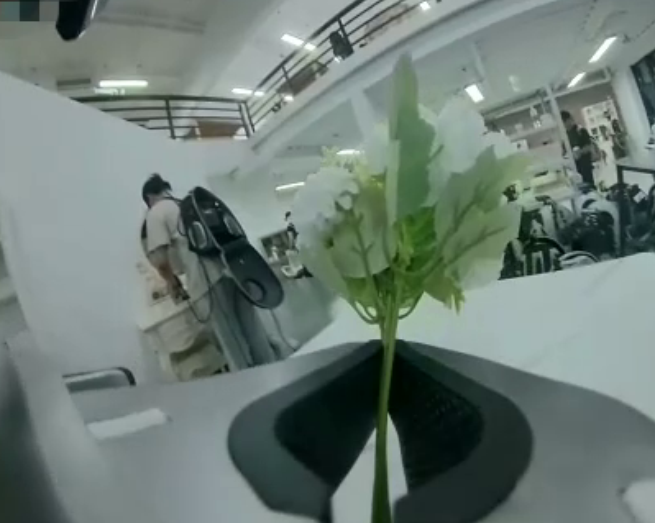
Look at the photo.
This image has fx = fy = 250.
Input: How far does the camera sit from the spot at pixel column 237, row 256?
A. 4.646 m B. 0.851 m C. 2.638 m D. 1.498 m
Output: D
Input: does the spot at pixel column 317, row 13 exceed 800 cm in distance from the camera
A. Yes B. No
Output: B
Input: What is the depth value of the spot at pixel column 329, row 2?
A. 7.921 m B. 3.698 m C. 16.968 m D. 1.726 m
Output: B
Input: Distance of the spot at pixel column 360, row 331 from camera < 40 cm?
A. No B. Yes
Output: A
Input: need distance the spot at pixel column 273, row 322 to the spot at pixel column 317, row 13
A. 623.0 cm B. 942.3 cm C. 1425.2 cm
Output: A
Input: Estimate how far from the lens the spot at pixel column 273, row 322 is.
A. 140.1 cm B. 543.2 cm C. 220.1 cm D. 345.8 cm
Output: C
